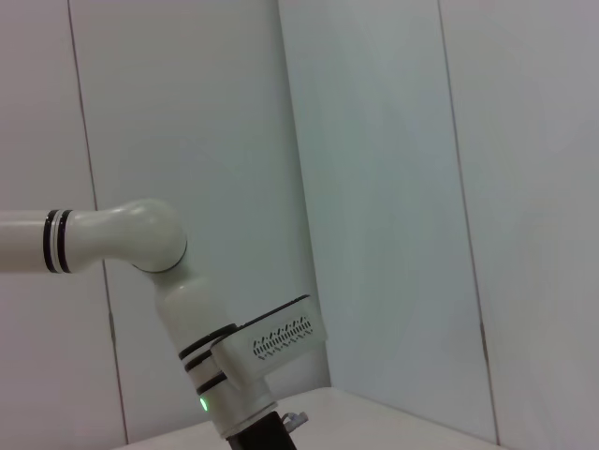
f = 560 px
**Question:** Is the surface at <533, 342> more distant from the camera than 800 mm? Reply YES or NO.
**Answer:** NO.

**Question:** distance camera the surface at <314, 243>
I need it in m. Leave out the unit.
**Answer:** 1.098

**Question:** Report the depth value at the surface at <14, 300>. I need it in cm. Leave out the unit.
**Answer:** 86.2

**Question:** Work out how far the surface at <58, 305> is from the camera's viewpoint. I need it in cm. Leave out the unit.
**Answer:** 89.2

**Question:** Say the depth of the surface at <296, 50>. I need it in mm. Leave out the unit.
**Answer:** 1050

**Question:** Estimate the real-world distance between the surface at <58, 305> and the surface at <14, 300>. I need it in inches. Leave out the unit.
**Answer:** 2.4

